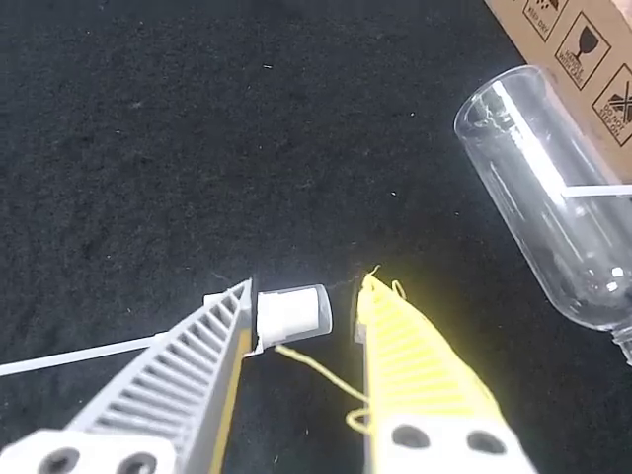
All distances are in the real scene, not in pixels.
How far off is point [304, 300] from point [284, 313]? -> 0.9 cm
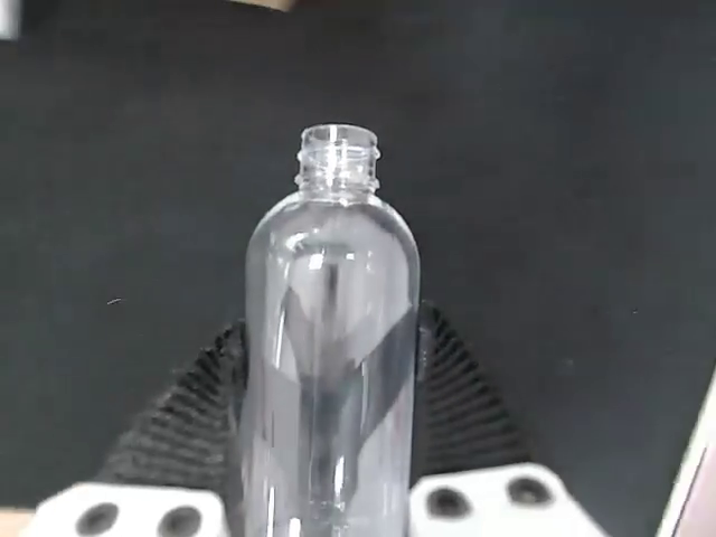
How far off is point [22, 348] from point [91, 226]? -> 4.9 cm
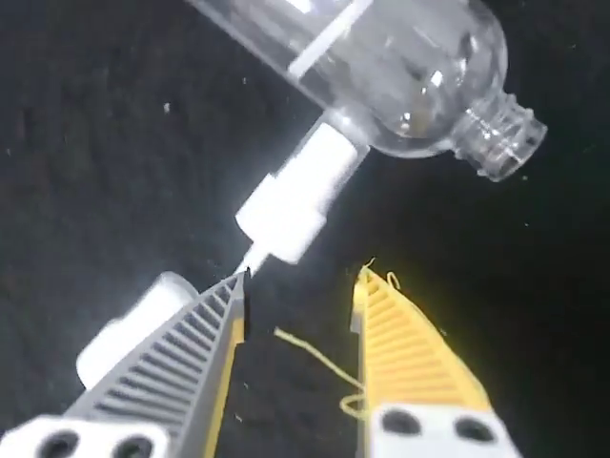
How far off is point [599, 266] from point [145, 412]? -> 13.5 cm
